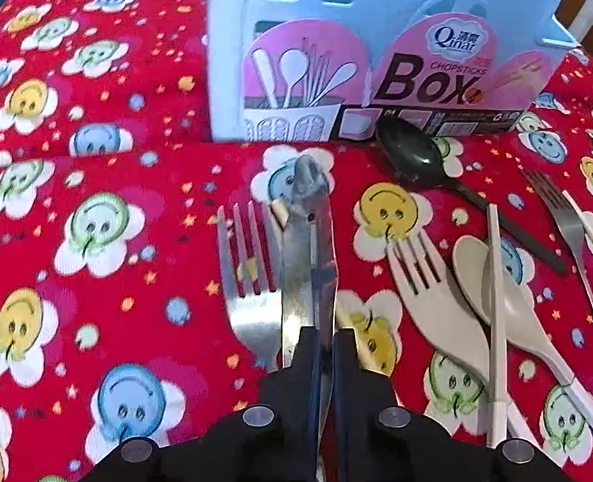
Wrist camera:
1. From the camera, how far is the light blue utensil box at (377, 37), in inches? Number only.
5.3
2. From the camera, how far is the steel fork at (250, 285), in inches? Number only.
5.6
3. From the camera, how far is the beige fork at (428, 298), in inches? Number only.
5.8
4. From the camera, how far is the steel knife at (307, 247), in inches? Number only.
5.5
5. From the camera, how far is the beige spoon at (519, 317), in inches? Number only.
5.6
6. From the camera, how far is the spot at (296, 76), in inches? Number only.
5.8
